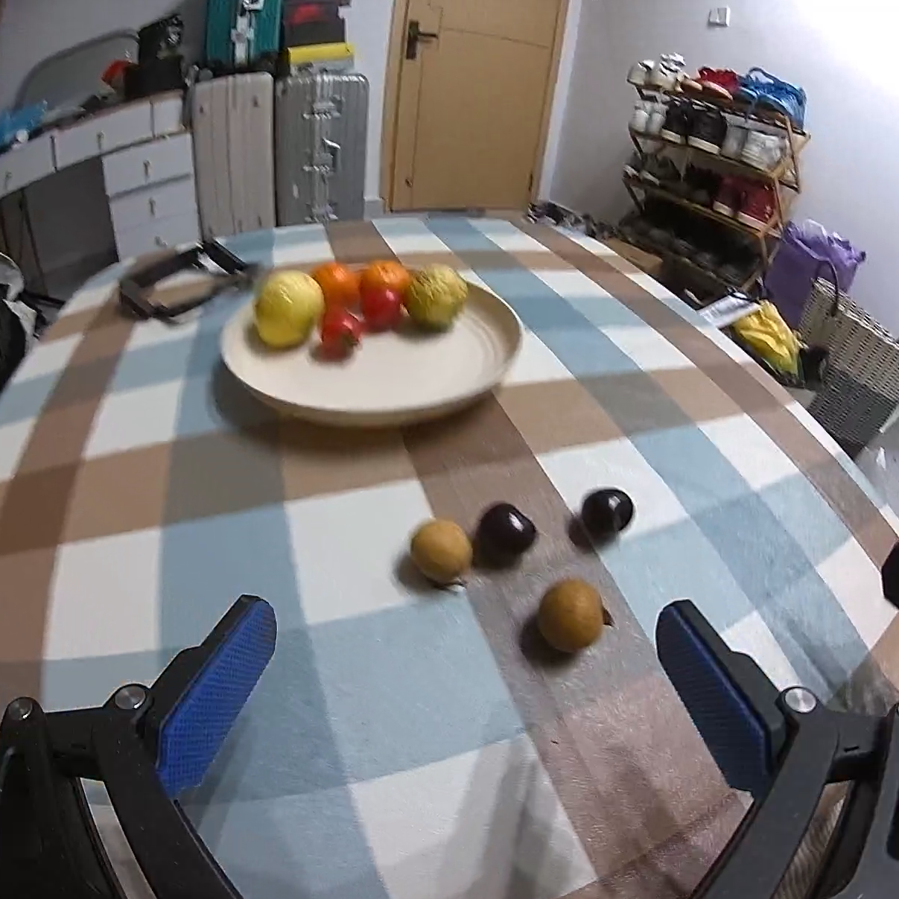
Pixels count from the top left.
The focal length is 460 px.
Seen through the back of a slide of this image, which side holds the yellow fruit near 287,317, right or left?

right

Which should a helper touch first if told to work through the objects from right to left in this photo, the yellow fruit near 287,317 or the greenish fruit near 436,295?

the greenish fruit

